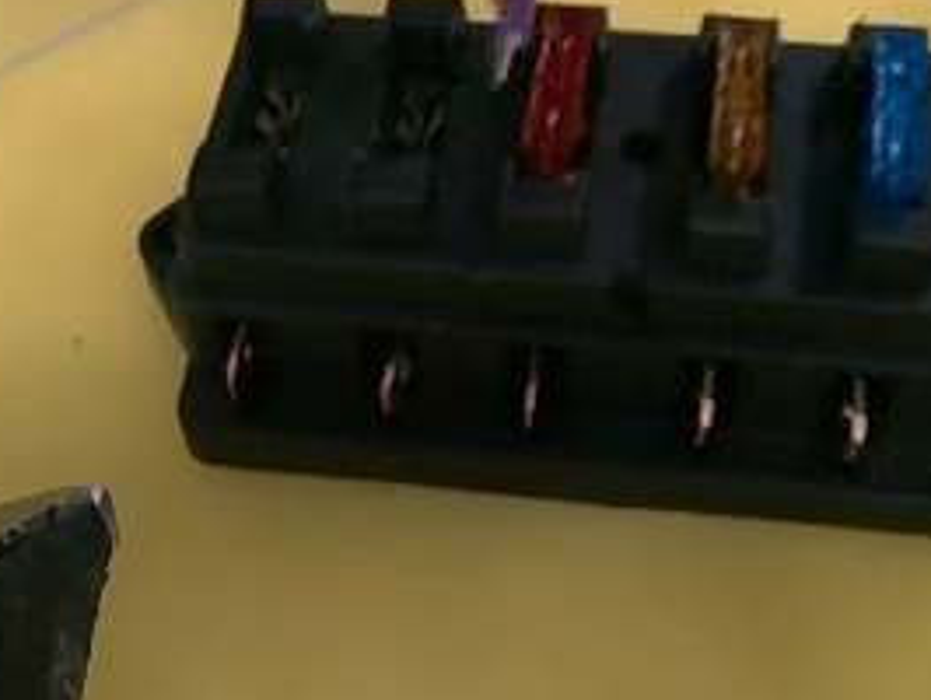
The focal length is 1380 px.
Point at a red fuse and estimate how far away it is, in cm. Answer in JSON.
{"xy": [558, 120], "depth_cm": 14.3}
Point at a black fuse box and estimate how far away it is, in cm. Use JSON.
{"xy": [400, 306], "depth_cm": 14.7}
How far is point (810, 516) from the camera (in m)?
0.153
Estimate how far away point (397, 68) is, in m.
0.154
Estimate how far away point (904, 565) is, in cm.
15.4
